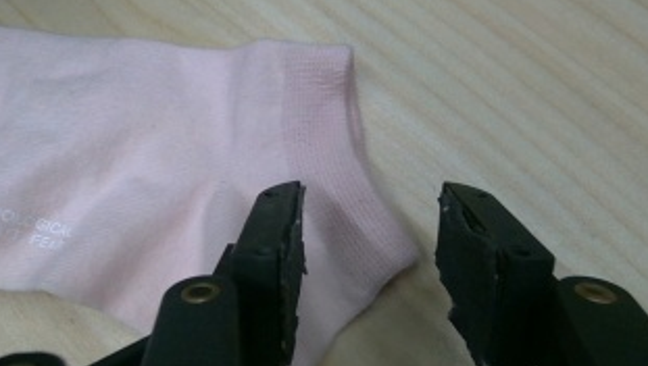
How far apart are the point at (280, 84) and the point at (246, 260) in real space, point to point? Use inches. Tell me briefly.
roughly 3.0 inches
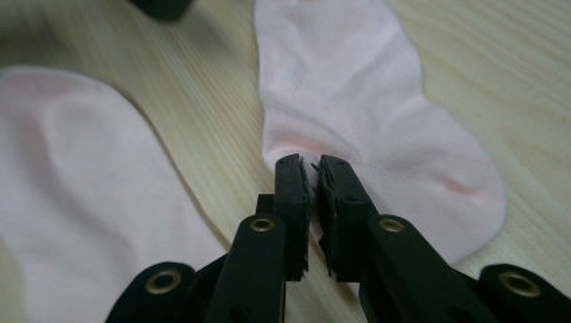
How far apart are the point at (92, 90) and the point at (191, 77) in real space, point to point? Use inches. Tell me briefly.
roughly 2.1 inches
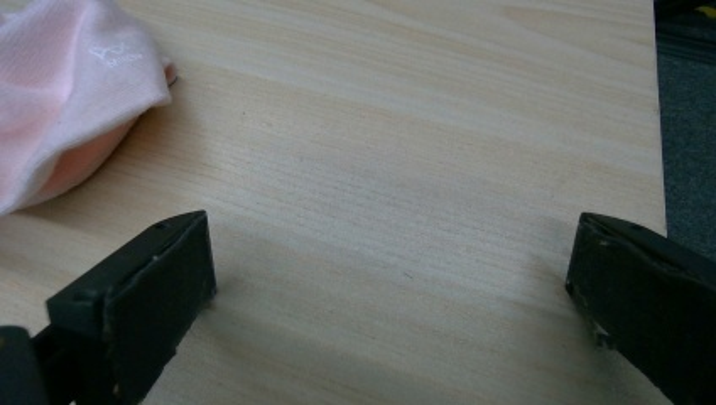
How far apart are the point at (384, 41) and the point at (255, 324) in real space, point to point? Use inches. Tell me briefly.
roughly 4.4 inches
